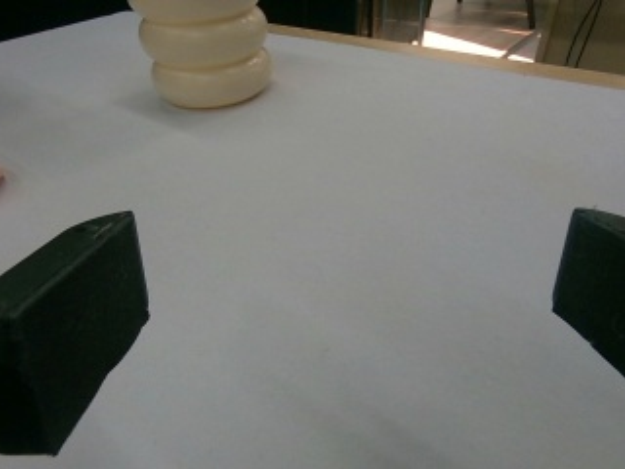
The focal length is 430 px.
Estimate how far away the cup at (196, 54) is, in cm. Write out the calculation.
Actual size: about 9.4 cm
Edge pixels: (149, 54), (268, 54)
Apparent size = 268 - 149 = 119 px
Distance = focal length * actual size / apparent size = 430 * 9.4 / 119 = 34.0 cm
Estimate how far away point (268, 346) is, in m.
0.167
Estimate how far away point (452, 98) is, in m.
0.345
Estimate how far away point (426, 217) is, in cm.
22.5
